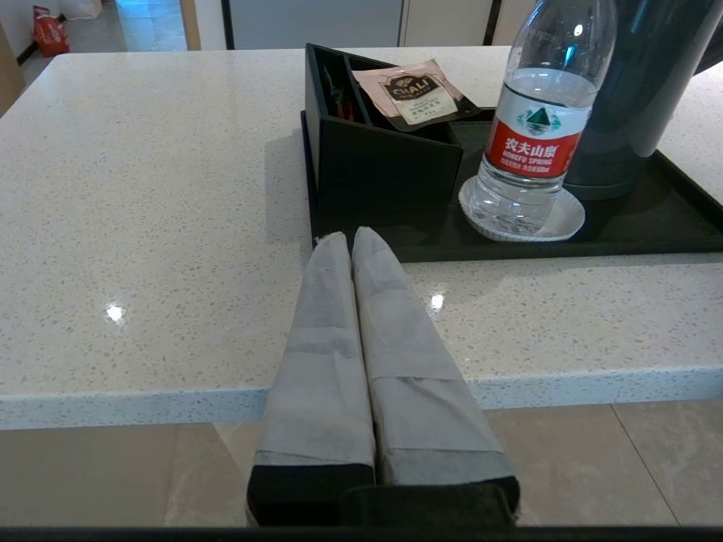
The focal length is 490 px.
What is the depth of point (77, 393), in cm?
31.1
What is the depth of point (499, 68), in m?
0.691
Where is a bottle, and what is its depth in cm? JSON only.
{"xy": [560, 55], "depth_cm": 31.6}
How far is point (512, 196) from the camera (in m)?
0.387
